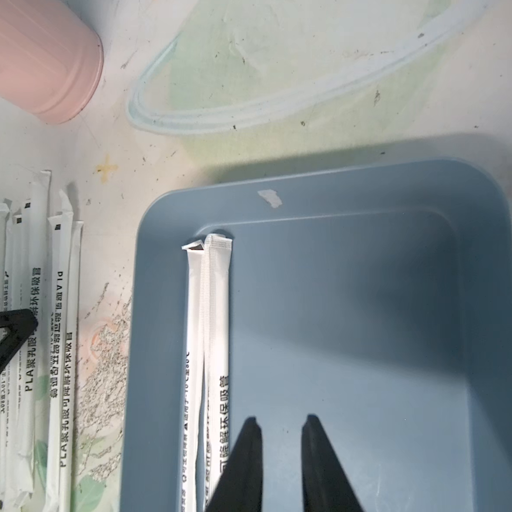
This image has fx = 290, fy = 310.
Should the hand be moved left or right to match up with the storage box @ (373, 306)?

Right

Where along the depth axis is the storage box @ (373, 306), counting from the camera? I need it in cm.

17cm

